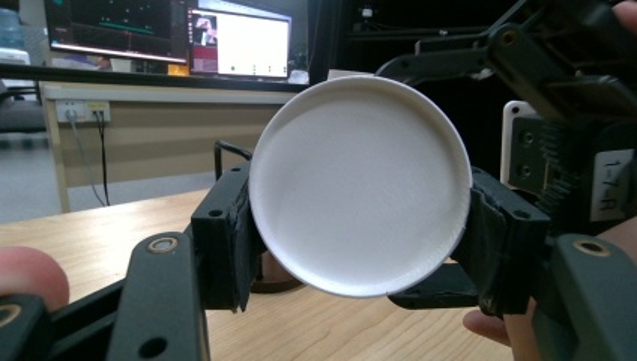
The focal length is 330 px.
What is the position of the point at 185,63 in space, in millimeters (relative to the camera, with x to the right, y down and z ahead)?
(-726, -639, 1788)

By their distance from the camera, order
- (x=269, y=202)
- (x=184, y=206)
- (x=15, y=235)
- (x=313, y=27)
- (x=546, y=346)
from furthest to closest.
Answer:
(x=313, y=27), (x=184, y=206), (x=15, y=235), (x=269, y=202), (x=546, y=346)

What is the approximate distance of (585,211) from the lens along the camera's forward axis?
0.413ft

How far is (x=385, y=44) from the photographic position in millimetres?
1274

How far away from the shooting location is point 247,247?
0.087 metres

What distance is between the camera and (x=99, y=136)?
1.289m

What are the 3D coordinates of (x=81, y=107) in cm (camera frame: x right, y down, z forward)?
(-89.5, -27.5, 122.8)

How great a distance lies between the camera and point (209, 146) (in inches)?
64.00

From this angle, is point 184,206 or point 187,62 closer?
point 184,206

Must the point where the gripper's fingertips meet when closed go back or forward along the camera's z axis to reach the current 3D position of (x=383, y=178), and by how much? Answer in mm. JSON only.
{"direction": "back", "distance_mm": 22}

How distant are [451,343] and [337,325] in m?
0.092

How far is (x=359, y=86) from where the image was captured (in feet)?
0.300

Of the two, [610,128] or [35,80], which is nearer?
[610,128]

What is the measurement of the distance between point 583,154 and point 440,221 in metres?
0.081

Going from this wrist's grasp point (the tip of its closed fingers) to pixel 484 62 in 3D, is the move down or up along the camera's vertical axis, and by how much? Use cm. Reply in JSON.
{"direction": "up", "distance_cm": 5.2}

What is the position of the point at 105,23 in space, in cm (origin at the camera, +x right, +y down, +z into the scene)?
(-96.4, -71.4, 147.3)

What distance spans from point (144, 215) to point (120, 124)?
111.6 centimetres

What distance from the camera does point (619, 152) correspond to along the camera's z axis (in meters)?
0.118

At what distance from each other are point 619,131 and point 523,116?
0.181 ft

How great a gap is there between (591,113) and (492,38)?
0.046m

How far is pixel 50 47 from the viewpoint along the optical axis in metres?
1.357

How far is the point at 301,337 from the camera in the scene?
249mm

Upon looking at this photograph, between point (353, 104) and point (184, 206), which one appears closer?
point (353, 104)

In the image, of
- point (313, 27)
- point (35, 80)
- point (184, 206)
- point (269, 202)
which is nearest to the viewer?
point (269, 202)

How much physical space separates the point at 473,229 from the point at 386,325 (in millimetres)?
212

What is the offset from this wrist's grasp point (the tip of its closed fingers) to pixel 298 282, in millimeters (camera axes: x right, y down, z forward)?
(-28, 90, 196)

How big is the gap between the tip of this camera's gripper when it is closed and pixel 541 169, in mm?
114
